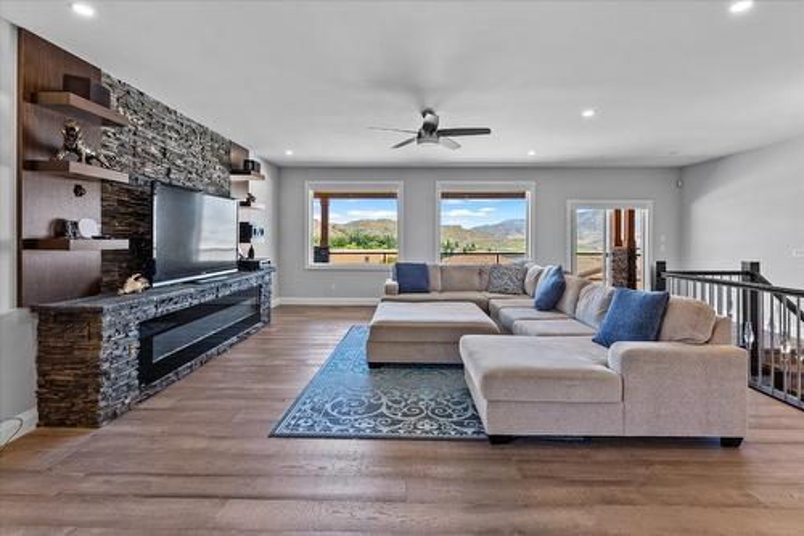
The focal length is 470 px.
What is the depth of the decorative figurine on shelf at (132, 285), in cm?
377.9
